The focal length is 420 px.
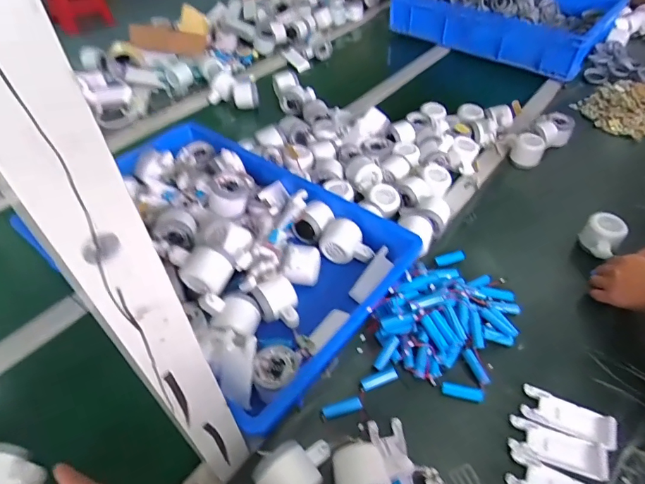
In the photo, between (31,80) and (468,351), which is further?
(468,351)

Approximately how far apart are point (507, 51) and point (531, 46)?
72 mm

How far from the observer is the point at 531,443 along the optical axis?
0.49 metres

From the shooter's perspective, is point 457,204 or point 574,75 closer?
point 457,204

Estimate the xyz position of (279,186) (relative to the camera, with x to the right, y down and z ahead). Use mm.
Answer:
(-77, -100, 763)

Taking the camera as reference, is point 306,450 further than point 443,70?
No

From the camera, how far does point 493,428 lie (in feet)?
1.70

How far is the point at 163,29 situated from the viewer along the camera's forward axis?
129.4 centimetres

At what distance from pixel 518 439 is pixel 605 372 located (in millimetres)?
172

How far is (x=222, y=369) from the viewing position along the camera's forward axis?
50.4cm

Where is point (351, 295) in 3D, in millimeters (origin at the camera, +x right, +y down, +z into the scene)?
(44, 81, 632)

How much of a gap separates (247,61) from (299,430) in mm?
1130

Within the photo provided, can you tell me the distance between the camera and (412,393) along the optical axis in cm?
54.4

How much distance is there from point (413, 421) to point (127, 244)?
0.43 metres

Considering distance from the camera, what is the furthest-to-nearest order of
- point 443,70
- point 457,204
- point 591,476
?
1. point 443,70
2. point 457,204
3. point 591,476

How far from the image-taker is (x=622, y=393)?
0.54 metres

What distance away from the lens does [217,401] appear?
1.213ft

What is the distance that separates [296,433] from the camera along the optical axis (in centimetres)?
50.3

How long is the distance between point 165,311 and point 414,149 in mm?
697

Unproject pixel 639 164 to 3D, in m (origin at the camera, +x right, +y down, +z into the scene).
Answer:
(0.761, -0.186, 0.981)

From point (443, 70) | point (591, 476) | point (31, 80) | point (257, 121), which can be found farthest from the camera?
point (443, 70)

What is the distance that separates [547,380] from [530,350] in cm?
4.9

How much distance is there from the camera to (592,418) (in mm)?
506
